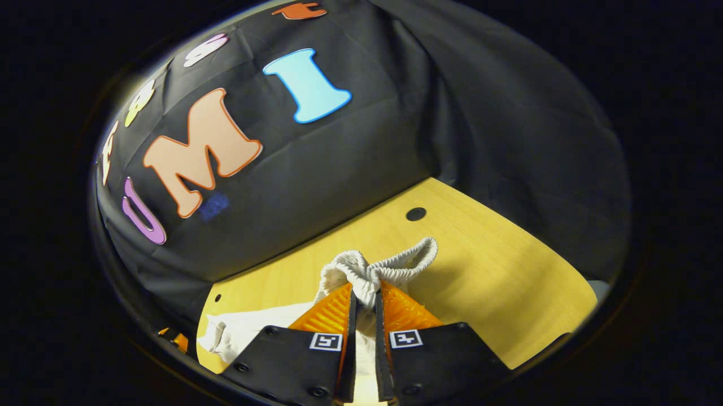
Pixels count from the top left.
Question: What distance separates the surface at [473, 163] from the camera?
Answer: Maybe 55.6 centimeters.

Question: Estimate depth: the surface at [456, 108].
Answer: I'd say 46.6 centimeters.

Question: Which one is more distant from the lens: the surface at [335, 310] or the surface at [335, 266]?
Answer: The surface at [335, 266] is farther.

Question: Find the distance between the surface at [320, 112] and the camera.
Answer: It's 39.7 centimeters away.

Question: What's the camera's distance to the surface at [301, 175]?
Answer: About 46.9 centimeters.

